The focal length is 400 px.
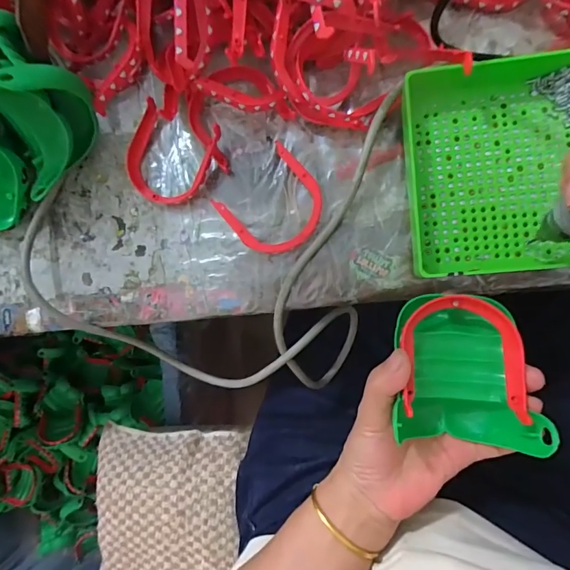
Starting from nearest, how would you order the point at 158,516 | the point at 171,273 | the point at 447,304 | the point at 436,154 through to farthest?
the point at 447,304
the point at 436,154
the point at 171,273
the point at 158,516

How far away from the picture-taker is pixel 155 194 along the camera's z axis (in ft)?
1.13

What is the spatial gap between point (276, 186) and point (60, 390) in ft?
2.30

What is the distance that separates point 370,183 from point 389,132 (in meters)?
0.05

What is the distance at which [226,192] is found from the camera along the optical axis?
33.6cm

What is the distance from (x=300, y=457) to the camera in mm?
415

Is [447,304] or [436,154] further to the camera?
[436,154]

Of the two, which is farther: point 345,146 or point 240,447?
point 240,447

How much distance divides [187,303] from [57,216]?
0.467ft

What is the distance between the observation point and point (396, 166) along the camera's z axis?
0.32 meters

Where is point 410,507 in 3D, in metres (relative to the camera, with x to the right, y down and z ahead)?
(0.086, 0.153, 0.275)

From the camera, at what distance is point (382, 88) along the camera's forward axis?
32.7cm

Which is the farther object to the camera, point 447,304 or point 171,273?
point 171,273

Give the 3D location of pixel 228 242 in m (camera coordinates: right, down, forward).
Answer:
(-0.047, -0.036, 0.333)

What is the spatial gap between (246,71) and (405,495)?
34.5 cm

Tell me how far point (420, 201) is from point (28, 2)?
1.090ft

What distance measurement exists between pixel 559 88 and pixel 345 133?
15.5 cm

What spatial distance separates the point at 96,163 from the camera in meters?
0.35

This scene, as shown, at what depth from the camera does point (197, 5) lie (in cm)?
29.3

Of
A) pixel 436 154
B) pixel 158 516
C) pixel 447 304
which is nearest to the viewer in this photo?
pixel 447 304

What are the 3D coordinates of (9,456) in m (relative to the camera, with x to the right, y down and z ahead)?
(-0.529, 0.329, 0.768)

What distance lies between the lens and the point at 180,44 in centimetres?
27.2

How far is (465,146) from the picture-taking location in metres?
0.30
